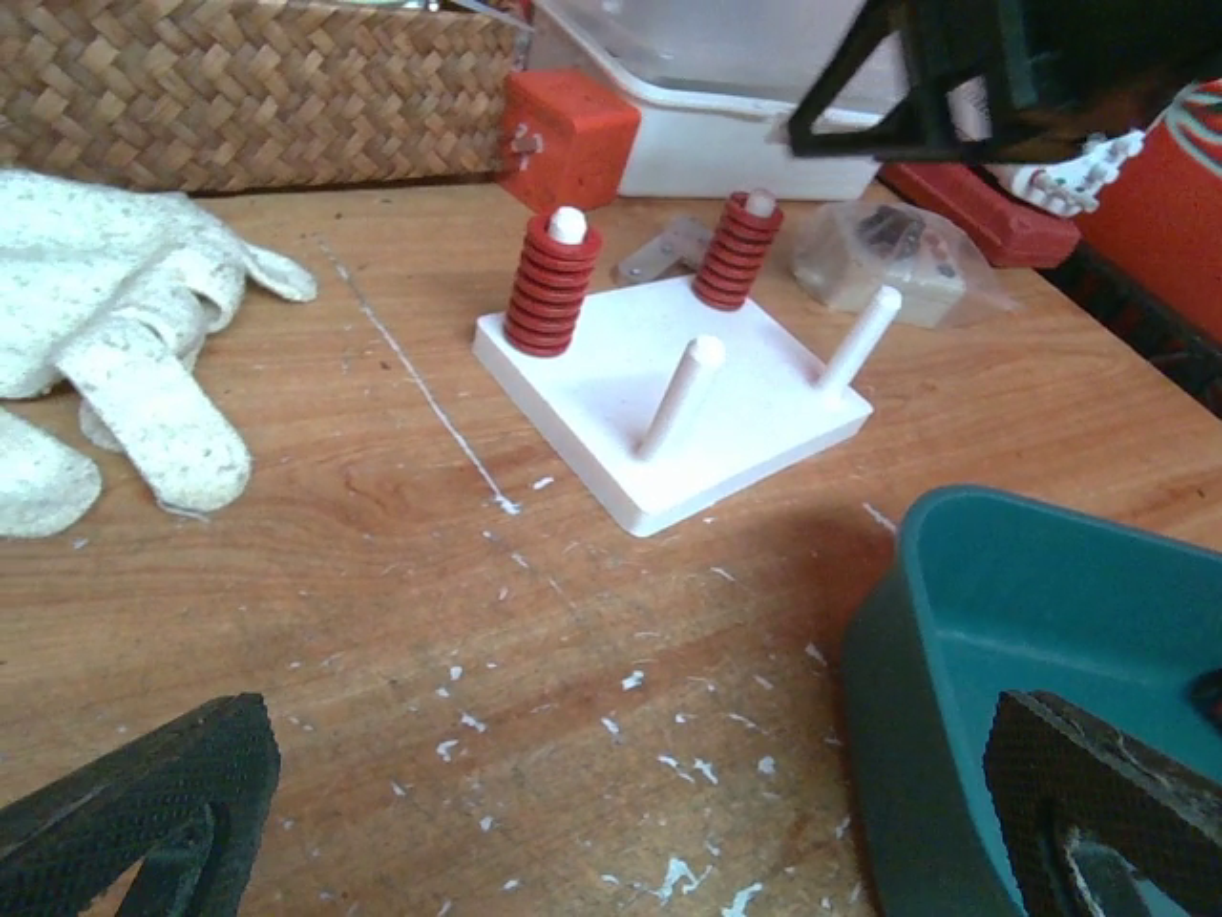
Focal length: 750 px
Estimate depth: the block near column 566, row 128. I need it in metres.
0.389 m
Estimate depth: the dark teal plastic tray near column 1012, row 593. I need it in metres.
0.282 m
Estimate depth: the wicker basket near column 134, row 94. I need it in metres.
0.288 m
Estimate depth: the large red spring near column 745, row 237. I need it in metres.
0.361 m
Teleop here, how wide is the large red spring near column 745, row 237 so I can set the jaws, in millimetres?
27 mm
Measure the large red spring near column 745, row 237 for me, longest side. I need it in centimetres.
5.7 cm
